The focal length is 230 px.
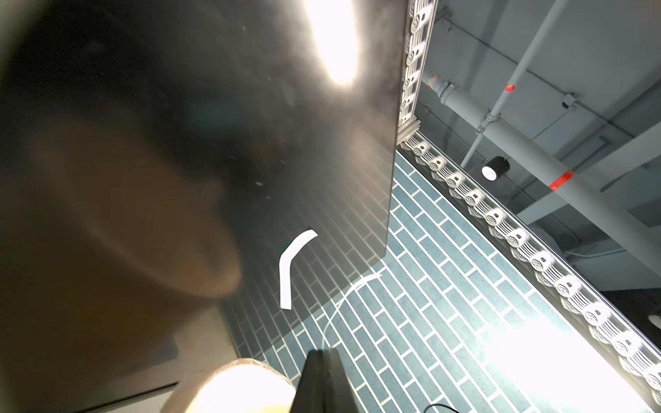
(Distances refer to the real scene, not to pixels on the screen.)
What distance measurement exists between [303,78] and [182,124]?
5.0 centimetres

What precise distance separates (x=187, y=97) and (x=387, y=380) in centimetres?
76.2

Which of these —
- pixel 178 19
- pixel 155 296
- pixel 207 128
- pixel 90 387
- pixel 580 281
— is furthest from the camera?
pixel 580 281

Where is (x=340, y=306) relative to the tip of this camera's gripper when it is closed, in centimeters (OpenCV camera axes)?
(5.5, 19.7, 62.9)

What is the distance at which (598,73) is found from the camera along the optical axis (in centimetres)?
168.0

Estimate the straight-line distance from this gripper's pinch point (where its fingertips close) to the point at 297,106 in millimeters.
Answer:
101

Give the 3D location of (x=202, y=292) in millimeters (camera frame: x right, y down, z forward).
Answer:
(-90, 49, 174)

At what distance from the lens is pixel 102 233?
0.10 m

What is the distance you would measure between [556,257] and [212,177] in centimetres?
86.7

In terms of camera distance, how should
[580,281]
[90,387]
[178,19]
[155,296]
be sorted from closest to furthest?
[178,19] < [155,296] < [90,387] < [580,281]

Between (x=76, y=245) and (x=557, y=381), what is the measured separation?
89.7 cm

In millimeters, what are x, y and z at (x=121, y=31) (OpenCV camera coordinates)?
(-52, -46, 60)

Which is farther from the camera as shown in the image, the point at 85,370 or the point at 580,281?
the point at 580,281

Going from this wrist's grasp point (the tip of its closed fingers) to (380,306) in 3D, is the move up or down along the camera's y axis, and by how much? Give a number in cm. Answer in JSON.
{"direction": "down", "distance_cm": 19.1}

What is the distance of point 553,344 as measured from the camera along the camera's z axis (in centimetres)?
58.4

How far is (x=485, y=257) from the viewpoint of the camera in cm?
67.3

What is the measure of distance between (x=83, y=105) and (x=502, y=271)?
83.7 centimetres

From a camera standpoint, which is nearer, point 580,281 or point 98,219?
point 98,219

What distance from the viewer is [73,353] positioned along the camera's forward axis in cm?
14.1

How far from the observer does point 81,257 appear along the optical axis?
0.323 feet

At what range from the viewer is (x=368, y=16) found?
9.3 centimetres

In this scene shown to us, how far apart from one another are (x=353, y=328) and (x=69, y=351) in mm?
654

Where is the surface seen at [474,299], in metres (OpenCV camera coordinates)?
(0.426, 0.206, 0.651)

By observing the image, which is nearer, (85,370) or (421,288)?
(85,370)

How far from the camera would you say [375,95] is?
12.8 cm

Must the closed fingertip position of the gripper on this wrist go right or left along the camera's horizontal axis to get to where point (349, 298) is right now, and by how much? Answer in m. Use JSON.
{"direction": "right", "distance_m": 0.083}

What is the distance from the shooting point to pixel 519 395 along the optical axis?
57.4 centimetres
